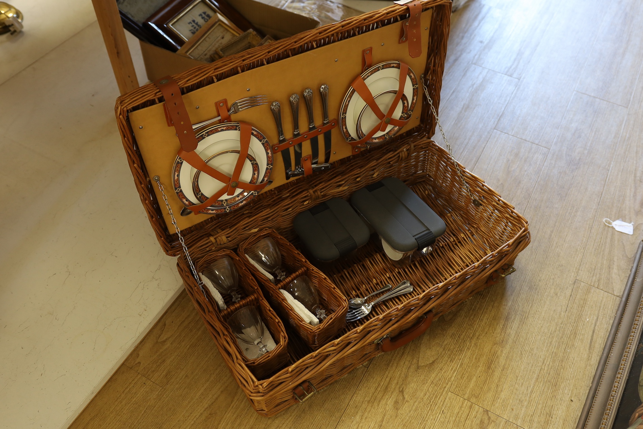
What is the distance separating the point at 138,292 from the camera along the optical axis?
4.17 feet

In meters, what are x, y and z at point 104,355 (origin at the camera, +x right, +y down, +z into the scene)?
(-0.54, 0.35, 1.15)

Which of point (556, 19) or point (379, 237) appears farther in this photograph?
point (556, 19)

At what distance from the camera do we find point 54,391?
1.09 metres

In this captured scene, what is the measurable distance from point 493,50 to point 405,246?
1352 millimetres

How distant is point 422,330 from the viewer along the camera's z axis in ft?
3.62

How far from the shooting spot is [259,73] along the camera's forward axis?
95cm

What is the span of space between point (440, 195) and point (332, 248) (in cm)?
42

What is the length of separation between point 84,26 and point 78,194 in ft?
3.39

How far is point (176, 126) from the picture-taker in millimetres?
882

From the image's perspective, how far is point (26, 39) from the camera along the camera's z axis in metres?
2.00

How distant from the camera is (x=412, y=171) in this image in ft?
4.53

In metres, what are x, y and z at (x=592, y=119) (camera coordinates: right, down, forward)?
(1.05, -0.37, 1.77)

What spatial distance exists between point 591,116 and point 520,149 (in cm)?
37

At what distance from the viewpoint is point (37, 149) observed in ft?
5.24

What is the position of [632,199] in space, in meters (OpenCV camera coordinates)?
(1.03, -0.05, 1.52)

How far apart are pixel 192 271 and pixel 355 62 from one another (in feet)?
2.00

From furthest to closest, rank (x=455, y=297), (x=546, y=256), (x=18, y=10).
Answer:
(x=18, y=10), (x=546, y=256), (x=455, y=297)

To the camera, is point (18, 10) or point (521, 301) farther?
point (18, 10)

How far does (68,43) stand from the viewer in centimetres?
200

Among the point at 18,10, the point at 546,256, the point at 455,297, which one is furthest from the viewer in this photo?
the point at 18,10

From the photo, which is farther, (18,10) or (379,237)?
(18,10)

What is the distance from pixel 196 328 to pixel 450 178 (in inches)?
32.0
